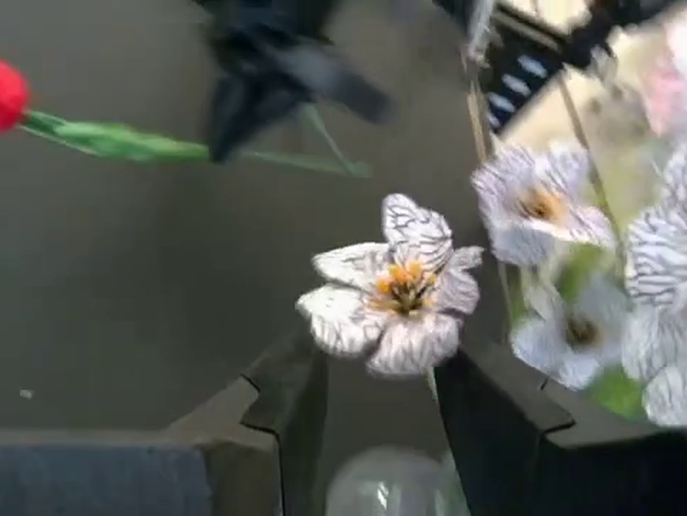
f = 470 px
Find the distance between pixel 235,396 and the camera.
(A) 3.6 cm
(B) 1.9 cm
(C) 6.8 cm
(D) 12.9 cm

(C)

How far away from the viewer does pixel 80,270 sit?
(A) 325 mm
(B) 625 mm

(A)

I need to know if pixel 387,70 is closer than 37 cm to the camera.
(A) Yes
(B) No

(B)

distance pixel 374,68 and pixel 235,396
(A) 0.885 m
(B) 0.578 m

(B)

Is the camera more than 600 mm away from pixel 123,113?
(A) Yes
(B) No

(B)

